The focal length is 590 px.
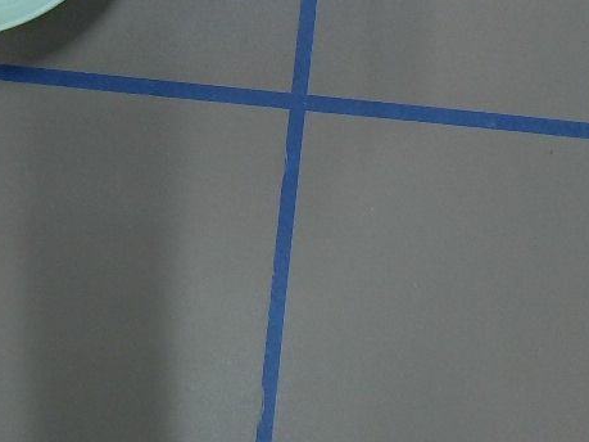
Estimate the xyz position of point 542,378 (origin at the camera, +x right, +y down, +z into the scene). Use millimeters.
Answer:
(168, 107, 422)

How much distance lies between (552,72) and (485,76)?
0.147 ft

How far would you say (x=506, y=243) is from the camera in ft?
1.345

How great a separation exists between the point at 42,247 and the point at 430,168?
0.261m

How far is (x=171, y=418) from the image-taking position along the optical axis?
0.400m

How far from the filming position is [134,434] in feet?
1.307

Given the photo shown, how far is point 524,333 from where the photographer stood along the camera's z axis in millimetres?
417

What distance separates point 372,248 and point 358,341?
63 millimetres

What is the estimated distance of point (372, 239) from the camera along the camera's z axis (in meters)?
0.401

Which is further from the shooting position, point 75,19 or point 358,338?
point 358,338

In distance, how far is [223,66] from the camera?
380mm

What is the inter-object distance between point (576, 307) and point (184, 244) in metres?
0.269

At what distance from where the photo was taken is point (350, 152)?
0.394 metres

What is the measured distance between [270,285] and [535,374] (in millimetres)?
192

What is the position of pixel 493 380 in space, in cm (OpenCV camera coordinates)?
(13.5, 10.8, 41.9)

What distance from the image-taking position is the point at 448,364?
415 mm

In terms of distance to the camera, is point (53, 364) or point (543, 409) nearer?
point (53, 364)

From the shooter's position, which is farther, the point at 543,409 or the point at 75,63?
the point at 543,409

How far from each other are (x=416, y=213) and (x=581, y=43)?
15.7 cm

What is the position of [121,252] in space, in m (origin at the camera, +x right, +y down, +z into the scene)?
(-0.114, 0.021, 0.385)

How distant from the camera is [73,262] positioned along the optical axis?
383 millimetres
